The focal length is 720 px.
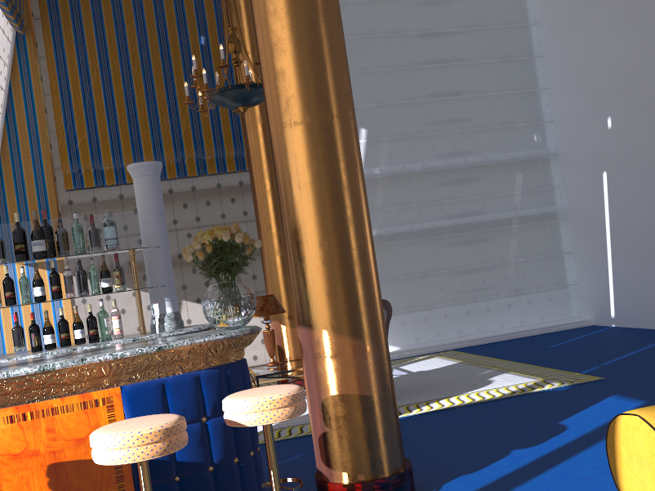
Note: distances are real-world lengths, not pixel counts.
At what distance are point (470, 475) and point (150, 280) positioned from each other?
93.7 inches

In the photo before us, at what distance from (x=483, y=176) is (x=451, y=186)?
537 mm

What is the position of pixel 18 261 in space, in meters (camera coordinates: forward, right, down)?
(4.38, -1.87, 0.09)

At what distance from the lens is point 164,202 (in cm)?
992

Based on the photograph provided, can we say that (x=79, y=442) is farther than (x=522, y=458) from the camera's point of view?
No

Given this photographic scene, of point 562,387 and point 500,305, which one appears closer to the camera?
point 562,387

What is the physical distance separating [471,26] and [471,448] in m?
7.72

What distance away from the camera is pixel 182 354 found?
11.5 feet

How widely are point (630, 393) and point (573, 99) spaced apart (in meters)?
5.83

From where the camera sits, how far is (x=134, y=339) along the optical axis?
175 inches

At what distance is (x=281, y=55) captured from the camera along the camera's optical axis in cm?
393

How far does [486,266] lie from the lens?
1066cm

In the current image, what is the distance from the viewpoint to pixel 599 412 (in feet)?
17.3

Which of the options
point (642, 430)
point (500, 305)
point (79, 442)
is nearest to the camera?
point (642, 430)

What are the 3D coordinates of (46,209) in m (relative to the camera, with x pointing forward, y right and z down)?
(9.56, -3.70, -0.47)

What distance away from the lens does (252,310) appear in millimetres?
3804

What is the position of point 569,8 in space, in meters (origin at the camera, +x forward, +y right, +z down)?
(10.31, 3.41, -3.33)

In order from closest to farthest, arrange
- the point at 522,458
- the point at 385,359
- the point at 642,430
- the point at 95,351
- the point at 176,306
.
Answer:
the point at 642,430
the point at 95,351
the point at 385,359
the point at 522,458
the point at 176,306

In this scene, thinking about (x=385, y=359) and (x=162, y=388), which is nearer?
(x=162, y=388)

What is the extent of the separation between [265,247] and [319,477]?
469 cm

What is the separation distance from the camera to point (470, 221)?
420 inches

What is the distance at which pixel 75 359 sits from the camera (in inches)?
129

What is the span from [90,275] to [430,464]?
8.06 feet
